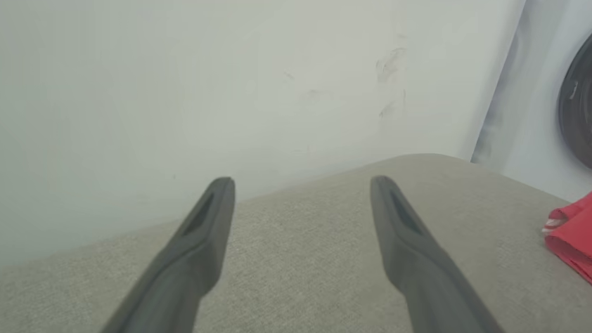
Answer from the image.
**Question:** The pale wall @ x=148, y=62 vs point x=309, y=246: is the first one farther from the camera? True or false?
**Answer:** true

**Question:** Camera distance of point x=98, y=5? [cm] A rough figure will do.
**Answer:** 35 centimetres

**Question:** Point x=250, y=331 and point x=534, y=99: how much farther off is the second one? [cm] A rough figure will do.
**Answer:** 64 centimetres

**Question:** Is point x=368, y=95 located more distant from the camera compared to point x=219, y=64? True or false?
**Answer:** true

